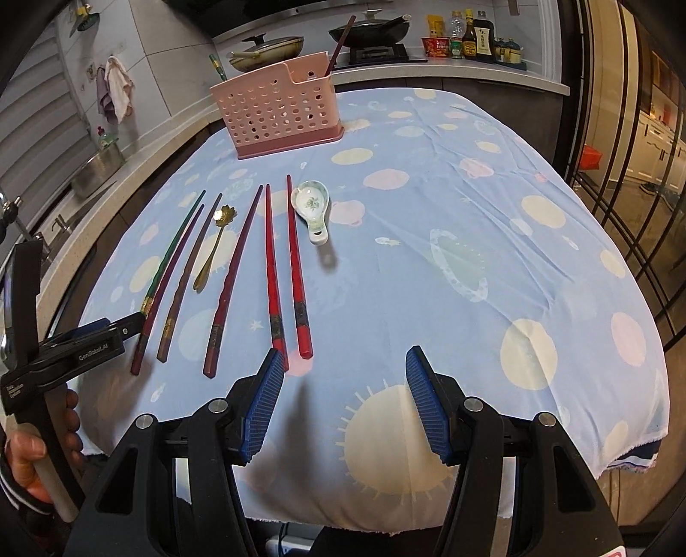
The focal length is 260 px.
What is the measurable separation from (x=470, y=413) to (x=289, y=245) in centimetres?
19.5

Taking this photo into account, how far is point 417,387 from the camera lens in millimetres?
102

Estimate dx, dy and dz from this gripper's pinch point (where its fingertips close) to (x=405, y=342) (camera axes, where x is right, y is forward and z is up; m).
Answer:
(0.035, 0.023, 0.004)

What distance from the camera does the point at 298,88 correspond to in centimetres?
29.2

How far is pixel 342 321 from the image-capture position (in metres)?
0.170

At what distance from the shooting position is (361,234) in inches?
8.58

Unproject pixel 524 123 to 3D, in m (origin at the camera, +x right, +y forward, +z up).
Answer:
(0.655, 0.661, 0.601)

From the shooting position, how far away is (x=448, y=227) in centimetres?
20.5

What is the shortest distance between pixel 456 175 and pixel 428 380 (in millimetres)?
242

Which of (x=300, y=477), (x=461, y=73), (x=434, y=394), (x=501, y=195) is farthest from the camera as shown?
(x=461, y=73)

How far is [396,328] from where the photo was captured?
160 millimetres

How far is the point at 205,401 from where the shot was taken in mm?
148

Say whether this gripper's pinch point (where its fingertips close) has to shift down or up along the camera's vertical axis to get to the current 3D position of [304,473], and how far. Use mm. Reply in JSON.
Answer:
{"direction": "down", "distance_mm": 62}

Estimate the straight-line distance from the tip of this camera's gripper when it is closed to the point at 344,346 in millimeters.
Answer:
30

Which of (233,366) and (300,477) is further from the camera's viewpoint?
(233,366)

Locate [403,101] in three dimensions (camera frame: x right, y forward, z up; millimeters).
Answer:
(125, 457, 399)

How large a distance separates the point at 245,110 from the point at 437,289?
1.241 ft

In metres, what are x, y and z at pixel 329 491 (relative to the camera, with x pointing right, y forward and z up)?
(-0.008, 0.107, -0.105)

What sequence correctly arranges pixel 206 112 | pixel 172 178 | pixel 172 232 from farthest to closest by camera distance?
pixel 206 112, pixel 172 178, pixel 172 232

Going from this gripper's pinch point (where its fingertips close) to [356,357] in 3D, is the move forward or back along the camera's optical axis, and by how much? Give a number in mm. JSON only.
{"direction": "forward", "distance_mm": 23}

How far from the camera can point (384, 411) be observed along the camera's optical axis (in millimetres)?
130

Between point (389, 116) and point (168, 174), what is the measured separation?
1.908 ft

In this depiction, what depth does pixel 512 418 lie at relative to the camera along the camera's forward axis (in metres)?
0.070

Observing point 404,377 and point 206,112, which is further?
point 206,112

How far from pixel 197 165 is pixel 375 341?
517mm

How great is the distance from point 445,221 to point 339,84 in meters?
0.712

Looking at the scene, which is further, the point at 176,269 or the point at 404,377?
the point at 176,269
